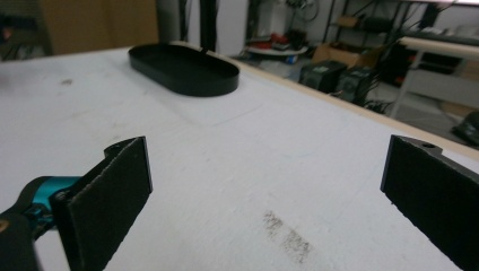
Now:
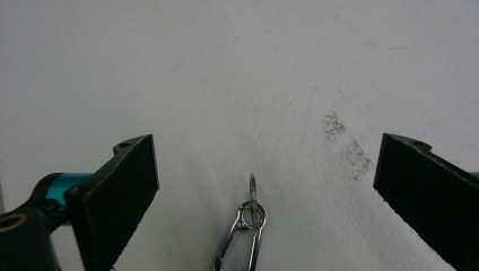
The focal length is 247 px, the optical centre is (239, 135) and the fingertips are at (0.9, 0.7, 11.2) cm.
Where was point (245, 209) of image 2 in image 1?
out of view
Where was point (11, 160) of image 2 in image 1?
out of view
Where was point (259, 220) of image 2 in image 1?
out of view
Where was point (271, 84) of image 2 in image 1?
[217, 199]
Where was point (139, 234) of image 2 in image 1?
out of view
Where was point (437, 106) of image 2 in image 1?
[343, 190]
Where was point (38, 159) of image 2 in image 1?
out of view
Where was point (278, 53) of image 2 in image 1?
[218, 175]
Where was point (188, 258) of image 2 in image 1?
out of view
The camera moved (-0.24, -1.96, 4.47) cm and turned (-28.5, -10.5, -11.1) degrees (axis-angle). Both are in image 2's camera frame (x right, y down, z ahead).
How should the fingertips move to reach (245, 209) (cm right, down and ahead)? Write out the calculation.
In image 1: out of view, so can't triangulate
Estimated depth ≈ 15.1 cm
Right of the camera = (x - centre x) × depth / focal length = (245 - 239) × 15.1 / 247 = 0.4 cm
Down from the camera = (y - centre y) × depth / focal length = (209 - 135) × 15.1 / 247 = 4.5 cm
From the fingertips = (right, down, depth) - fingertips = (0.4, 4.5, 15.1) - (0.9, 0.7, 11.2) = (-0.5, 3.8, 3.9) cm
Between the fingers? no
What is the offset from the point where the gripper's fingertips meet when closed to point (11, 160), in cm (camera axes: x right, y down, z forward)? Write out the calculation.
In image 1: out of view, so can't triangulate
Estimated depth ≈ 15.6 cm
Right of the camera ≈ -14.5 cm
Down from the camera ≈ 1.7 cm
From the fingertips = (right, down, depth) - fingertips = (-14.5, 1.7, 15.6) - (0.9, 0.7, 11.2) = (-15.4, 1.0, 4.4) cm
Between the fingers? no
